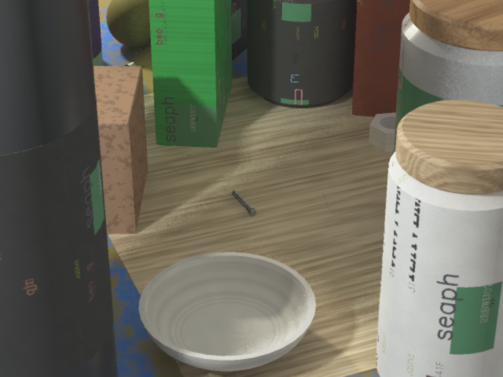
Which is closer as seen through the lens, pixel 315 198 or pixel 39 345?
pixel 39 345

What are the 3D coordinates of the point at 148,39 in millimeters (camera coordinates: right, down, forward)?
(-75, -108, 890)

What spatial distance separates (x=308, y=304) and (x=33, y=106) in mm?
202

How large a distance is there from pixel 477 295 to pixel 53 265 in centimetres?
18.1

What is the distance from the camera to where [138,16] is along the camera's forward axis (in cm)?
87.7

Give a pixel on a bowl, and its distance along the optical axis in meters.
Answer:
(227,310), 0.630 meters

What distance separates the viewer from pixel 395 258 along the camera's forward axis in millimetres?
539

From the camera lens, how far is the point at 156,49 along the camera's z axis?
0.745 metres

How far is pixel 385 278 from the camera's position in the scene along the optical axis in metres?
0.554

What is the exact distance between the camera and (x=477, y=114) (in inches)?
21.00

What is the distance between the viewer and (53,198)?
488 mm

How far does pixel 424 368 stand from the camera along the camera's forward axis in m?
0.554

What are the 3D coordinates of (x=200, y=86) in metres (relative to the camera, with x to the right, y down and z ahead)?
(-0.032, -0.063, 0.756)

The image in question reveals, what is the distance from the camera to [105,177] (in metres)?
0.676

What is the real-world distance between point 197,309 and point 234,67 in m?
0.288

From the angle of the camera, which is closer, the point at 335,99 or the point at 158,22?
the point at 158,22

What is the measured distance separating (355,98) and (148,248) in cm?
19.9

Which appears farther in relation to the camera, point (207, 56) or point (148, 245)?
point (207, 56)
